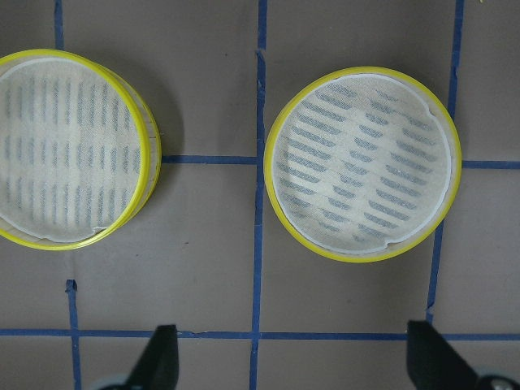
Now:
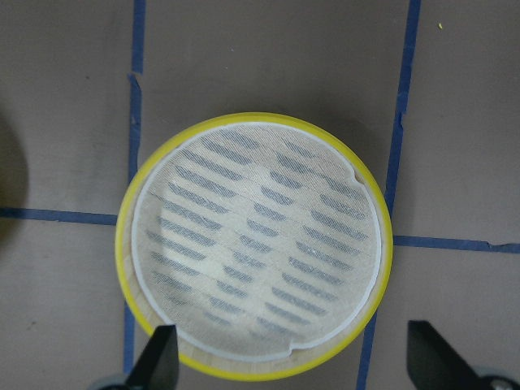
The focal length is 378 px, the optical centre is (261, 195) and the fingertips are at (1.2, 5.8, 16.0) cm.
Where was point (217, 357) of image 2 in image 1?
[333, 251]
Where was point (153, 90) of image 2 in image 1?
[274, 61]
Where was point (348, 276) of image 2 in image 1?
[425, 188]
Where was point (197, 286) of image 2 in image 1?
[314, 202]
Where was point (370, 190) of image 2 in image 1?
[444, 119]
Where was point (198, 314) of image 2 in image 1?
[315, 224]
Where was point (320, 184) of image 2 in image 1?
[402, 120]
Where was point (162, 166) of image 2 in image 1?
[289, 114]
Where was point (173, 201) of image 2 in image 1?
[296, 140]
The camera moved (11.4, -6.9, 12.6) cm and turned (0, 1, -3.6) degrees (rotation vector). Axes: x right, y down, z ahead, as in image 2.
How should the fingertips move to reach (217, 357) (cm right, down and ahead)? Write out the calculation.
In image 1: (333, 251)
Lens distortion: small
With the camera's turn undone = (333, 251) rotated by (0, -1, 3.6) degrees = (323, 255)
Parallax in x = 323 - 217 = 106 px
Pixels from centre = 323 - 261 = 62 px
Depth = (focal length × move right - pixels from centre × move ahead) / parallax = (378 × 11.4 - 62 × 12.6) / 106 = (4309.2 - 781.2) / 106 = 3528 / 106 = 33.3 cm
Right of the camera = (x - centre x) × depth / focal length = (217 - 261) × 33.3 / 378 = -3.9 cm
Down from the camera = (y - centre y) × depth / focal length = (357 - 195) × 33.3 / 378 = 14.3 cm
Offset = (right, down, depth) - fingertips = (-3.9, 14.3, 33.3) - (1.2, 5.8, 16.0) = (-5.1, 8.5, 17.3) cm
Is that point where the fingertips would close? no
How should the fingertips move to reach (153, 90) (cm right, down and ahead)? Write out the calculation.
In image 1: (274, 61)
Lens distortion: small
With the camera's turn undone = (274, 61) rotated by (0, -1, 3.6) degrees = (276, 62)
Parallax in x = 276 - 153 = 123 px
Pixels from centre = 276 - 261 = 15 px
Depth = (focal length × move right - pixels from centre × move ahead) / parallax = (378 × 11.4 - 15 × 12.6) / 123 = (4309.2 - 189) / 123 = 4120.2 / 123 = 33.5 cm
Right of the camera = (x - centre x) × depth / focal length = (153 - 261) × 33.5 / 378 = -9.6 cm
Down from the camera = (y - centre y) × depth / focal length = (90 - 195) × 33.5 / 378 = -9.3 cm
Offset = (right, down, depth) - fingertips = (-9.6, -9.3, 33.5) - (1.2, 5.8, 16.0) = (-10.8, -15.1, 17.5) cm
Is that point where the fingertips would close? no
